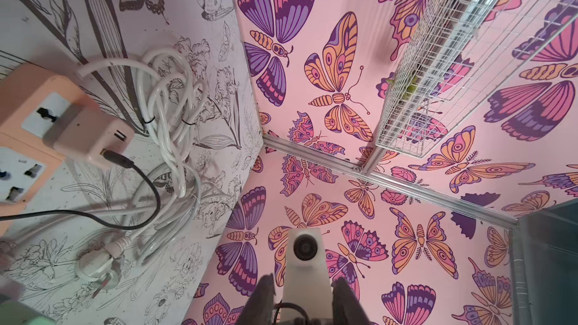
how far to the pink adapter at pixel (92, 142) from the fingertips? about 20.1 centimetres
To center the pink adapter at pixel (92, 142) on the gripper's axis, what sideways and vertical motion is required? left 17.1 centimetres, up 2.2 centimetres
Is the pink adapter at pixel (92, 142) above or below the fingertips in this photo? above
